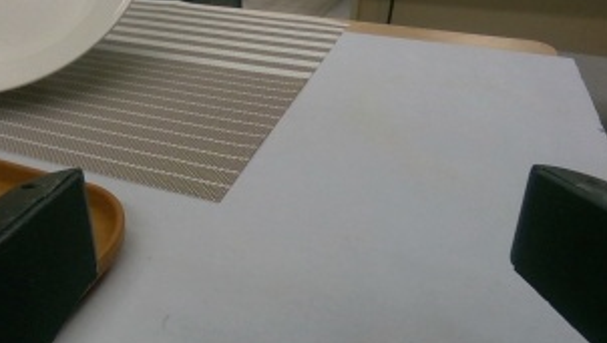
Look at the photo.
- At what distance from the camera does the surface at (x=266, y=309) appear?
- about 16.3 centimetres
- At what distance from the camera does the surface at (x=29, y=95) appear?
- about 29.6 centimetres
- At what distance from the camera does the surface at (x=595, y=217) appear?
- about 7.7 centimetres
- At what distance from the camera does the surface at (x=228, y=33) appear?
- about 41.0 centimetres
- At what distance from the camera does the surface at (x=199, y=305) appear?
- about 16.3 centimetres
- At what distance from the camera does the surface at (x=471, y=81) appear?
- about 33.8 centimetres
